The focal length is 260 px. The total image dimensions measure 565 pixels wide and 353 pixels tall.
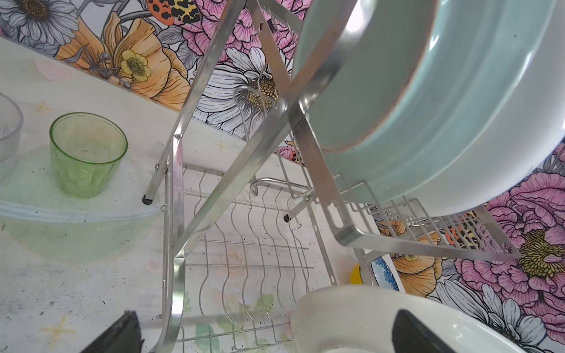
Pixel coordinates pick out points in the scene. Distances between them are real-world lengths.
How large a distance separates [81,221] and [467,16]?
0.436 metres

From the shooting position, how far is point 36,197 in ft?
1.045

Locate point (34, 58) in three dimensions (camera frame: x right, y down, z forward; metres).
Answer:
(-0.439, -0.194, 0.433)

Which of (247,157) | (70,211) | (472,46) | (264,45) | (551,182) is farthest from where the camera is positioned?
(551,182)

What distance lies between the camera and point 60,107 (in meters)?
0.412

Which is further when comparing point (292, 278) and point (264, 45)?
point (292, 278)

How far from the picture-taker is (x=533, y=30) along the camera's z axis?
0.355ft

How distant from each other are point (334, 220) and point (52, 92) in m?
0.533

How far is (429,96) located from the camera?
5.12 inches

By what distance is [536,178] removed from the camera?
666 millimetres

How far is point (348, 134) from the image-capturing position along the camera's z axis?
17.0 cm

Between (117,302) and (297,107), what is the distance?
0.331 meters

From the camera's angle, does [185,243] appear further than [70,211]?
No

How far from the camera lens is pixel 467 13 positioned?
0.118 m

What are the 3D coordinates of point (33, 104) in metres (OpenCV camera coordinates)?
(-0.394, -0.106, 0.386)

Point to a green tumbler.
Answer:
(88,154)

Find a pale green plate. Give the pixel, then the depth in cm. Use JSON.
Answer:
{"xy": [446, 99], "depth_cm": 12.6}

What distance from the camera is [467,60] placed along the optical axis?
11.9cm

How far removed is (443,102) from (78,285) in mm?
397
